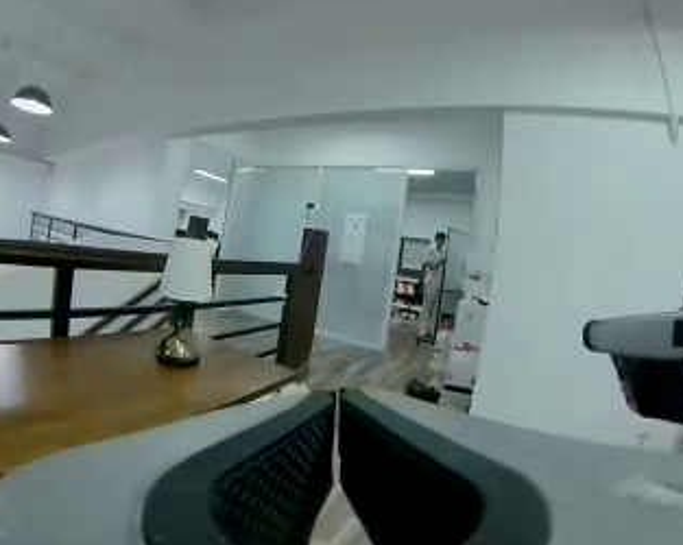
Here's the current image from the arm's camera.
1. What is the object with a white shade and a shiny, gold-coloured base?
A table lamp.
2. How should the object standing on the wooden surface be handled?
It should be grasped gently by its base or stem and kept upright, without squeezing the shade.
3. In this image, is the lamp seen at 186,297 over 1.4 m away from the camera?
no
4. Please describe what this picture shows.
The picture shows a bright indoor space seen from above a dark two-fingered gripper, with a lamp on a wooden table, dark railings, frosted glass panels and a person standing in a doorway beyond.
5. Estimate depth: point 265,101. (in m)
Roughly 2.6 m from the viewpoint.
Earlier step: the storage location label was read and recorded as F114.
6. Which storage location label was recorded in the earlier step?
F114.
